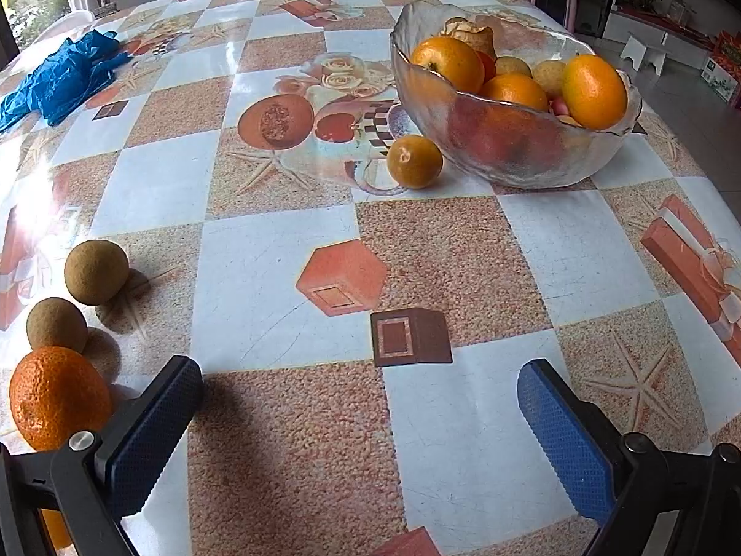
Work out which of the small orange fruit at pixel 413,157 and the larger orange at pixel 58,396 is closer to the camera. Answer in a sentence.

Depth-wise, of the small orange fruit at pixel 413,157 and the larger orange at pixel 58,396, the nearer is the larger orange.

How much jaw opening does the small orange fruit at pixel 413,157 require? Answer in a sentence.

In reality, the small orange fruit at pixel 413,157 is 2.3 centimetres wide.

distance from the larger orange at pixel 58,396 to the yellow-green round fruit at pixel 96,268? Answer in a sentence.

Taking depth into account, the larger orange at pixel 58,396 and the yellow-green round fruit at pixel 96,268 are 5.1 centimetres apart.

